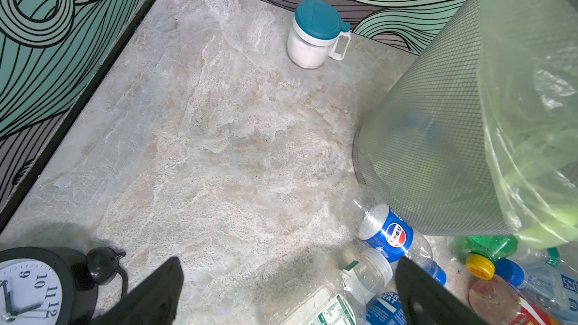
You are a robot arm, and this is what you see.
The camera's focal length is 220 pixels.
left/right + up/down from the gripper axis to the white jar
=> 5.5 cm right, 7.8 cm up
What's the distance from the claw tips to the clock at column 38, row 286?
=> 26.7 cm
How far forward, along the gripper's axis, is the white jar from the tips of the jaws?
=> 34.5 cm
